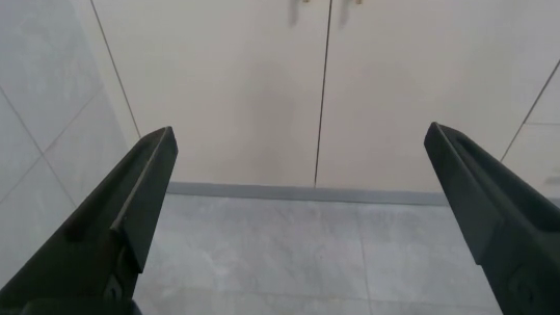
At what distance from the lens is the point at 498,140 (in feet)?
2.39

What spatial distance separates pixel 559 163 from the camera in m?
0.77

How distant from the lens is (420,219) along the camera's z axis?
3.083 ft

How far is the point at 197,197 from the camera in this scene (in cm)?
100.2

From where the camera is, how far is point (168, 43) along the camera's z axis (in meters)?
0.62

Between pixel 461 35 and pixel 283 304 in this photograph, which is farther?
pixel 283 304

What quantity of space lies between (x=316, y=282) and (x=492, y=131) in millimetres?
516

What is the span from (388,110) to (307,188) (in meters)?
0.35

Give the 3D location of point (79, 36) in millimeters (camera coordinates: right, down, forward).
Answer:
(-362, -217, 604)

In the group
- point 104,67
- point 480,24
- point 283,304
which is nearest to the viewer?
point 480,24

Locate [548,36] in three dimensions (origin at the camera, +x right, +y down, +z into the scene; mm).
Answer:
(451, -203, 570)

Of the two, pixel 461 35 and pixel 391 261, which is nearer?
pixel 461 35

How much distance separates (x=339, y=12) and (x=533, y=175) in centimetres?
61.5

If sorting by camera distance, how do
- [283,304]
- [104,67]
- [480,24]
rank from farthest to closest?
[283,304]
[104,67]
[480,24]

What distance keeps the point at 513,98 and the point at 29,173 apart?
854mm

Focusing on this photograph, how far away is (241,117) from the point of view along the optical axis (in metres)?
0.73

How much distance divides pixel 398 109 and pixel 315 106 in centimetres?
16.8

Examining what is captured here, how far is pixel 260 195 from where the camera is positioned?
98.8 cm

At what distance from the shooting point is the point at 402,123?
0.71m

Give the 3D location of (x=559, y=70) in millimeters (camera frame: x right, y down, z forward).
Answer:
(503, -157, 611)

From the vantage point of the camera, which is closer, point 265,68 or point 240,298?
point 265,68

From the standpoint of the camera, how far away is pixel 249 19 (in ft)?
1.91

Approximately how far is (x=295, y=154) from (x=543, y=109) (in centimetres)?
50.9
